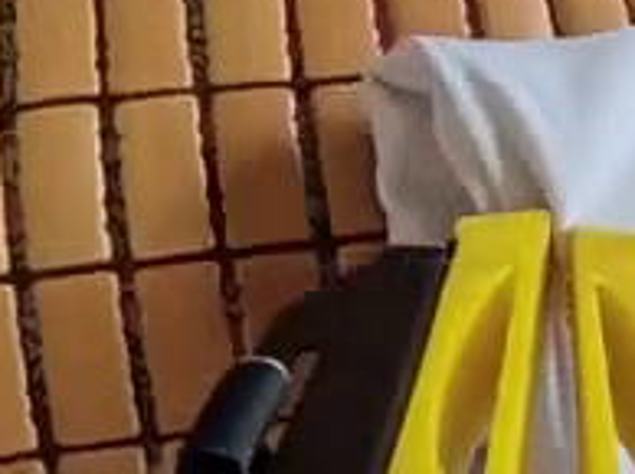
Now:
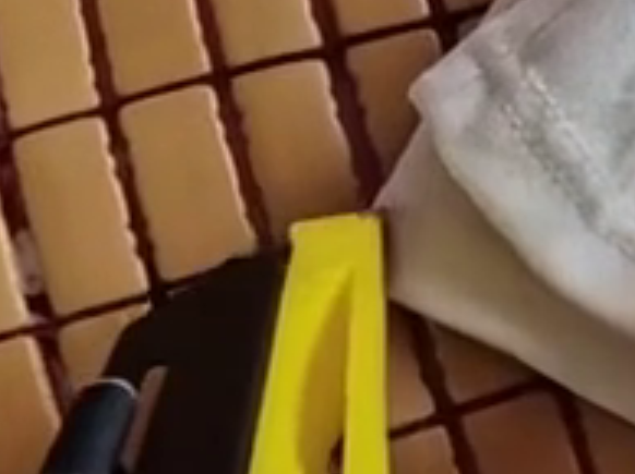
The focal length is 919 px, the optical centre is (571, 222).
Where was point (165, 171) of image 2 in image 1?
out of view
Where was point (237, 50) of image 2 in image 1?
out of view
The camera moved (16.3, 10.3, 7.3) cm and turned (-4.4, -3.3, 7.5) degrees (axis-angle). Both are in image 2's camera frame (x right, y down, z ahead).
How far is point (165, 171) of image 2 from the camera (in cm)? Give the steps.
Same point in image 1: out of view, so can't triangulate
Depth ≈ 16.6 cm
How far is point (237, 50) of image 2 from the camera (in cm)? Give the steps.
Same point in image 1: out of view, so can't triangulate
Depth ≈ 17.3 cm
